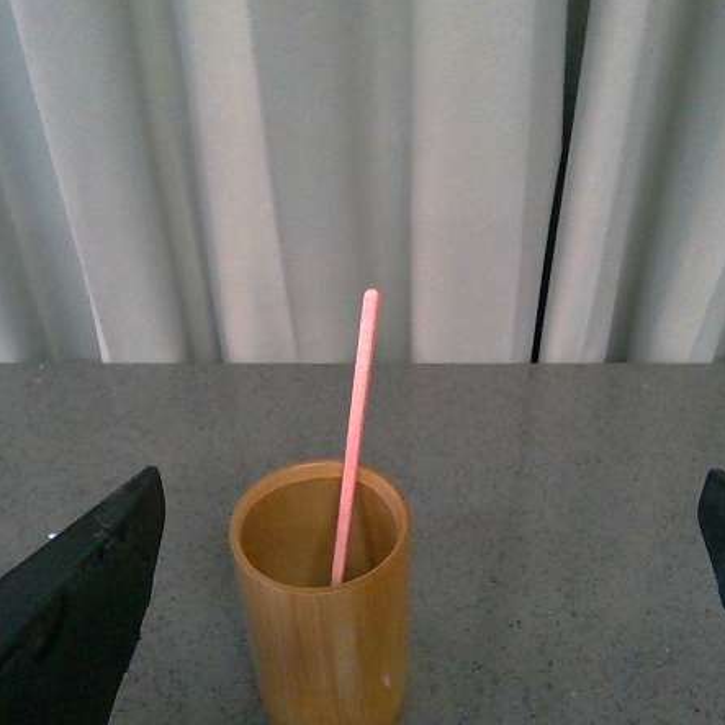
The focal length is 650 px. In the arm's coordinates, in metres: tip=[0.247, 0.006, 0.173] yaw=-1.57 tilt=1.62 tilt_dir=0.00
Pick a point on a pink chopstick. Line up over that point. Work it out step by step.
Pink chopstick: at (352, 459)
Where the gripper would land: below the image
Gap right in the image ~ -0.018 m
Gap up in the image ~ 0.176 m
Image right, in the arm's axes = (cos(yaw), sin(yaw)) = (cos(-1.57), sin(-1.57)) = (0.001, -1.000)
Image up, in the arm's axes = (-sin(yaw), cos(yaw)) = (1.000, 0.001)
Move = gap right * image right + gap up * image up = -0.018 * (0.001, -1.000) + 0.176 * (1.000, 0.001) = (0.176, 0.018) m
New position = tip + move = (0.247, 0.006) + (0.176, 0.018) = (0.423, 0.024) m
Distance to move = sqrt(0.176**2 + 0.018**2) = 0.177 m
Lined up to begin with (within 0.02 m)? 0.177 >= 0.02, so no
